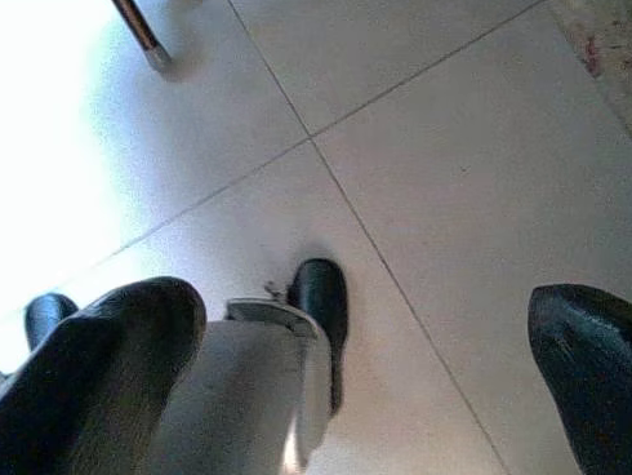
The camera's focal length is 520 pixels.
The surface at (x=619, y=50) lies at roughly six hundred forty-one millimetres from the camera.
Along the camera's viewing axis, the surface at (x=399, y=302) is six hundred thirty-eight millimetres out.
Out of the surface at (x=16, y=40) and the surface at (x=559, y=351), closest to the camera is the surface at (x=559, y=351).
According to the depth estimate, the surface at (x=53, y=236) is six hundred fifty-one millimetres from the camera.
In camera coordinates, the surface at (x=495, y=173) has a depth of six hundred thirty-seven millimetres.
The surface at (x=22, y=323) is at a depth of six hundred forty-nine millimetres.
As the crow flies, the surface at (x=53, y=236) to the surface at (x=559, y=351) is six hundred seventy-four millimetres.
